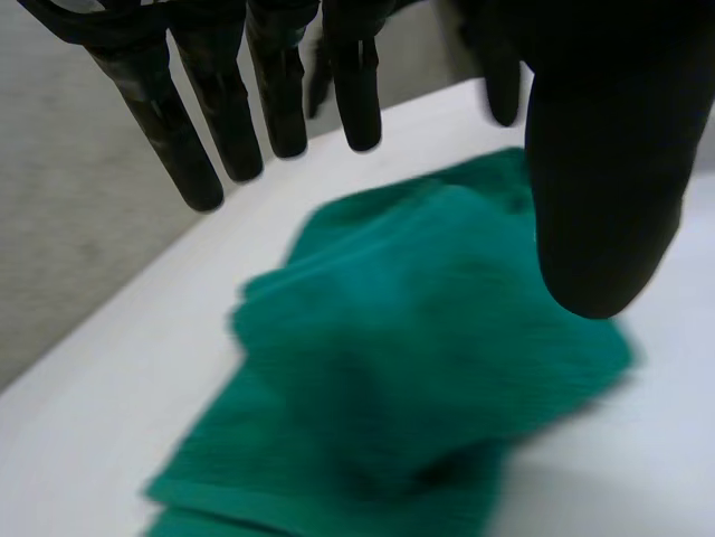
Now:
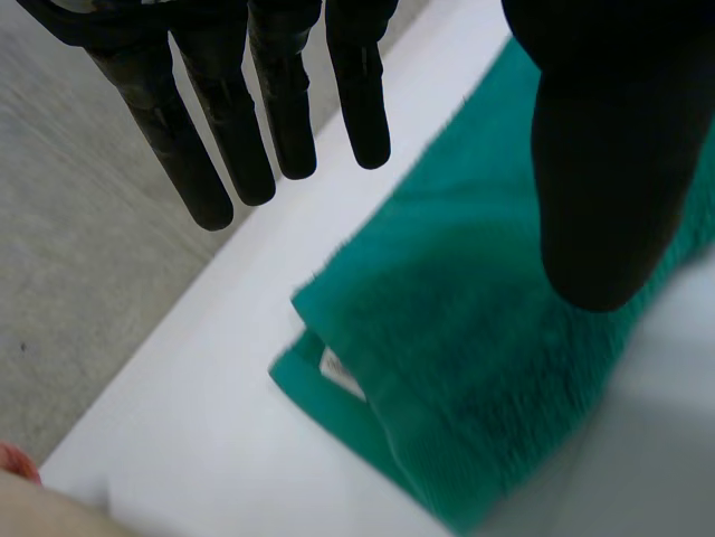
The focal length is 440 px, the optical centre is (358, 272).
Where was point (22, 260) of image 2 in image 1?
out of view
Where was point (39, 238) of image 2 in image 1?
out of view
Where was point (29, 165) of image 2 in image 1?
out of view
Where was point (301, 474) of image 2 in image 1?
out of view
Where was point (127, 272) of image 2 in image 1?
out of view
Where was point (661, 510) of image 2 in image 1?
out of view
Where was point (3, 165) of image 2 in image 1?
out of view
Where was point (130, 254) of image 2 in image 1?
out of view
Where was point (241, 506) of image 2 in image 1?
out of view
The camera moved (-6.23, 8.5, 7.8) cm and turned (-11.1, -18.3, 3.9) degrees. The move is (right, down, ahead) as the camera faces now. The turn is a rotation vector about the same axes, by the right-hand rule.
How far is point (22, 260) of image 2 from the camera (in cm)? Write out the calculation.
In image 1: out of view, so can't triangulate
Depth ≈ 48.2 cm
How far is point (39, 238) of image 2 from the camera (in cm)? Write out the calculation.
In image 1: out of view, so can't triangulate
Depth ≈ 48.9 cm
